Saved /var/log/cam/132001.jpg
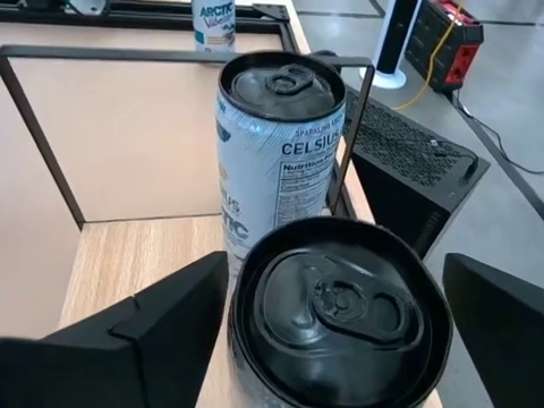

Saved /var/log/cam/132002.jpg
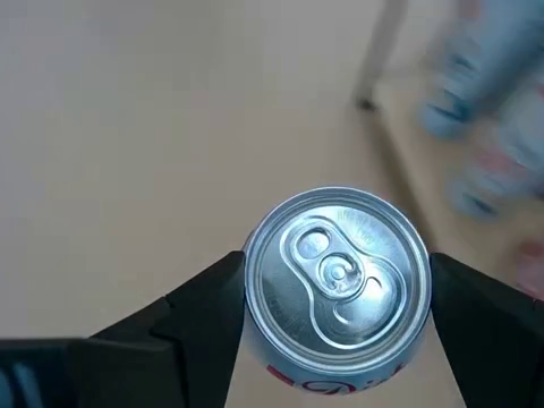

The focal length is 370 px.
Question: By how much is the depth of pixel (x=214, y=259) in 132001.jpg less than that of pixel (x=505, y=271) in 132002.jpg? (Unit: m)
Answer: 0.180m

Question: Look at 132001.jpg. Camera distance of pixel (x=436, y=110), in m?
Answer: 2.050m

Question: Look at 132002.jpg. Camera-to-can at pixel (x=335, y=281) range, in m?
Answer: 0.101m

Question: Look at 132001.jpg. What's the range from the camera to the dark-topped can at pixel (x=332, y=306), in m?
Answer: 0.096m

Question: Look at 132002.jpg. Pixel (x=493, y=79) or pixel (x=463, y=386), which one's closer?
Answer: pixel (x=463, y=386)

